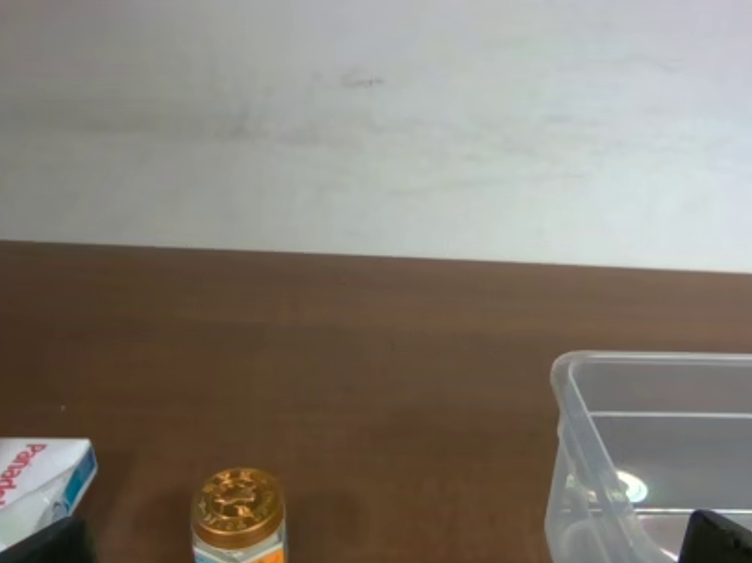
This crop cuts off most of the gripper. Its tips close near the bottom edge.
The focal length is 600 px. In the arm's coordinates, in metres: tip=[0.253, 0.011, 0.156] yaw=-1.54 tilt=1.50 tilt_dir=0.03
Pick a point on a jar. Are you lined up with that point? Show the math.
Jar: pixel (241, 536)
Spot straight below the gripper: below the image
Offset right in the image ≈ -0.059 m
Offset up in the image ≈ 0.110 m
Image right, in the arm's axes = (cos(yaw), sin(yaw)) = (cos(-1.54), sin(-1.54)) = (0.031, -1.000)
Image up, in the arm's axes = (-sin(yaw), cos(yaw)) = (1.000, 0.031)
Move = offset right × image right + offset up × image up = -0.059 × (0.031, -1.000) + 0.110 × (1.000, 0.031) = (0.108, 0.062) m
Goal = tip + move = (0.253, 0.011) + (0.108, 0.062) = (0.361, 0.073) m
Distance to move = √(0.108² + 0.062²) = 0.125 m
Lined up (within 0.02 m)? 0.125 ≥ 0.02, so no
